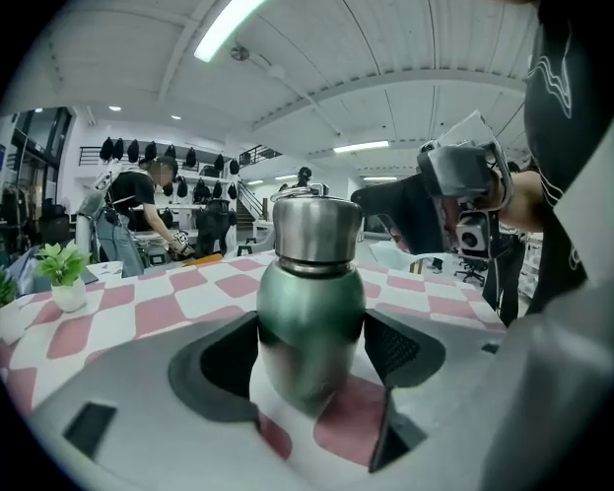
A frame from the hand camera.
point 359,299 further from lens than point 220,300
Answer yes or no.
No.

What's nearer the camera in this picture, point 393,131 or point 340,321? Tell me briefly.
point 340,321

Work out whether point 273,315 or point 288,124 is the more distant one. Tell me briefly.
Point 288,124, I'd say.

